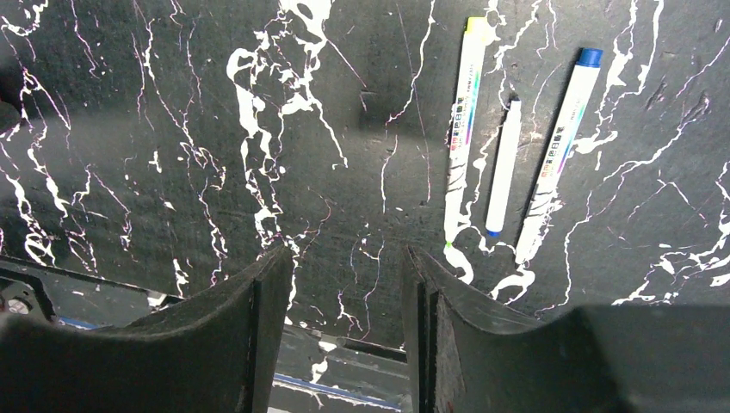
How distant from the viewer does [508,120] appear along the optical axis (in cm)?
20.0

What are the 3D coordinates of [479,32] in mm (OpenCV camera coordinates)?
(56, -87, 182)

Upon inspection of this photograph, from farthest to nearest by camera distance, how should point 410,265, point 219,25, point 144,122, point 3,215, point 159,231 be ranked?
point 3,215
point 159,231
point 144,122
point 219,25
point 410,265

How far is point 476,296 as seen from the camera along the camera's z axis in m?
0.09

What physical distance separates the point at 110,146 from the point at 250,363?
0.764 feet

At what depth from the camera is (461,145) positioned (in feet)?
0.69

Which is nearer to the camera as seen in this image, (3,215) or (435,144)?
(435,144)

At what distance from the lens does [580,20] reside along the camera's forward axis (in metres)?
0.17

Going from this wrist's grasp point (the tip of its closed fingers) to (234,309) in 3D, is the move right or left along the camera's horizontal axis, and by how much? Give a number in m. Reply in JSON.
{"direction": "left", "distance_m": 0.022}

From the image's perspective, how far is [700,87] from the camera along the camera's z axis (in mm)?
179

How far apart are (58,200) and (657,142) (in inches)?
16.03

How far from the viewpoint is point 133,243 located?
0.30 metres

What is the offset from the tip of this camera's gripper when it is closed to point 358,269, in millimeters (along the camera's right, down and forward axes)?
(3, 26, 125)

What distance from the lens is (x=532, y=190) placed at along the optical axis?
0.22 metres

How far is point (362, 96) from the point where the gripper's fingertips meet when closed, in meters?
0.10

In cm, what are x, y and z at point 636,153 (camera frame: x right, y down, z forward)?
(14.7, -3.1, 20.0)

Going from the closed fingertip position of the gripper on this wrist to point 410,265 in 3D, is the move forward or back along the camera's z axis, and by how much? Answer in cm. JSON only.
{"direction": "back", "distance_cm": 2.1}

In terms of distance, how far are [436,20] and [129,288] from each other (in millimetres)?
334

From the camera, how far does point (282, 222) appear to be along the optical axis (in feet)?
0.87

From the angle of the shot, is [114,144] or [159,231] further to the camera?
[159,231]

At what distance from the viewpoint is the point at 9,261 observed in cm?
33.9

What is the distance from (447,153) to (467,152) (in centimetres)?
1.1

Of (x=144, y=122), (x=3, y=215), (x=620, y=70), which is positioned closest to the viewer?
(x=620, y=70)

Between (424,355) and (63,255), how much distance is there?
0.36m

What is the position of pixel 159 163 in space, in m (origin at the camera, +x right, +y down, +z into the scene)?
(-0.142, -0.033, 0.255)

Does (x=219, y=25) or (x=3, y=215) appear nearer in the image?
(x=219, y=25)

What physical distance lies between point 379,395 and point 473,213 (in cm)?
21.5
